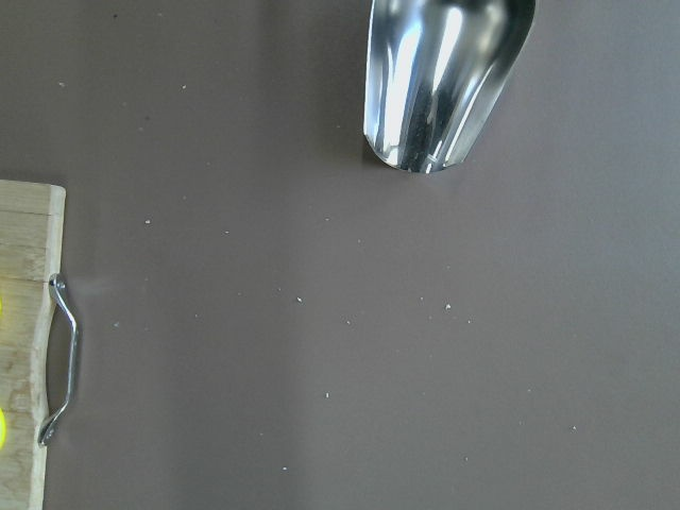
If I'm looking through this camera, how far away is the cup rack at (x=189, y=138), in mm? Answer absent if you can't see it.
absent
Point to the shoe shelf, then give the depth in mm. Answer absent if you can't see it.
absent
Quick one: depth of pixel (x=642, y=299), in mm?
About 336mm.
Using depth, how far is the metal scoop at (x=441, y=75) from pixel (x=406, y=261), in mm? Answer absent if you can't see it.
My estimate is 123mm.
